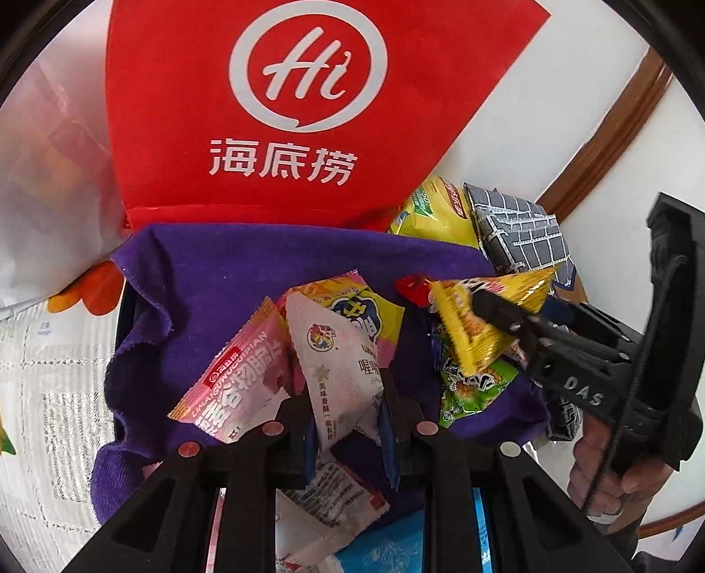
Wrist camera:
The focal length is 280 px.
Prompt: From this vantage point, how far off is the point at (357, 161)?
Response: Around 174 mm

Prompt: Give the depth of the point at (250, 335) relative to the camera.
Response: Around 126 mm

Prompt: Looking at this photo, what's the depth of the point at (416, 389)?
Response: Around 202 mm

Prompt: Depth of the point at (347, 132) minus depth of the point at (388, 405)?
Response: Around 65 mm

Prompt: Does the point at (470, 337) appear closer to the camera than the point at (325, 490) in this picture? True or false?
Response: False

